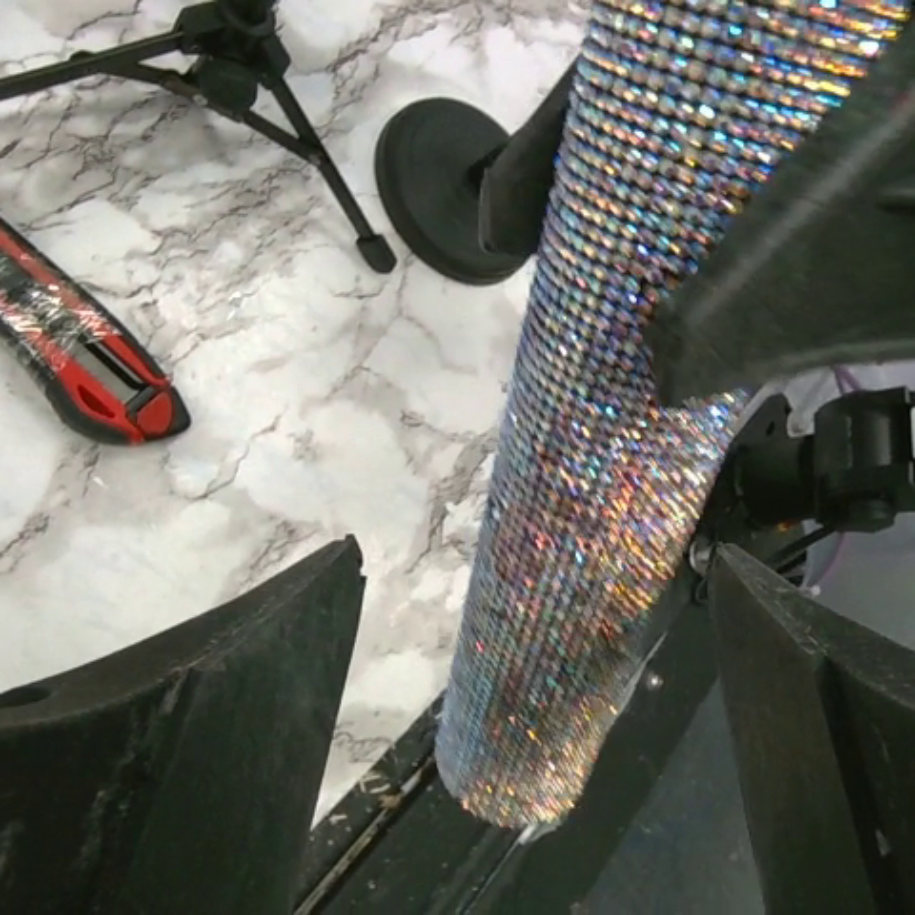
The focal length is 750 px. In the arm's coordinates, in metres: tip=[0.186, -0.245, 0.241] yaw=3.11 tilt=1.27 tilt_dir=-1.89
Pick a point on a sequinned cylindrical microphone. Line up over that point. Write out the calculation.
Sequinned cylindrical microphone: pixel (618, 344)
Going straight down, the gripper lands at: (533, 560)
Gap right in the picture ≈ -0.026 m (measured in the arm's xy plane; from this camera angle, the point appears right of the landing spot)
Gap up in the picture ≈ 0.021 m
Picture right, in the arm's axes = (cos(yaw), sin(yaw)) = (cos(3.11), sin(3.11)) = (-1.000, 0.032)
Picture up, in the arm's axes = (-sin(yaw), cos(yaw)) = (-0.032, -1.000)
Move = gap right × picture right + gap up × picture up = -0.026 × (-1.000, 0.032) + 0.021 × (-0.032, -1.000) = (0.025, -0.022) m
Target = tip + move = (0.186, -0.245) + (0.025, -0.022) = (0.211, -0.267) m
Distance to move = √(0.025² + (-0.022)²) = 0.033 m
Lined up already (within 0.02 m)? 0.033 ≥ 0.02, so no
